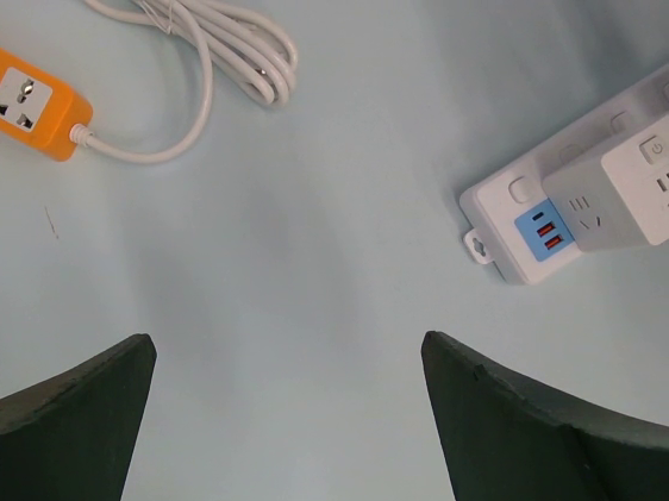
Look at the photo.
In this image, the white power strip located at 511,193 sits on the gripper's right.
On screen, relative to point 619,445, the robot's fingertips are higher.
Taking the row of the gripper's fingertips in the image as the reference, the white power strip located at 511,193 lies above it.
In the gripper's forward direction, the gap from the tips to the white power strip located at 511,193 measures 0.170 meters.
